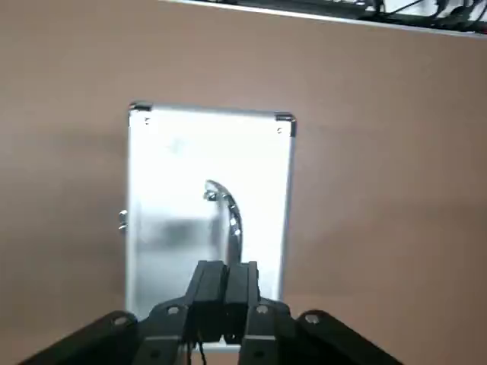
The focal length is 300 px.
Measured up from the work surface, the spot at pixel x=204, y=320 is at 0.328 meters.
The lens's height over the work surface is 0.434 meters.
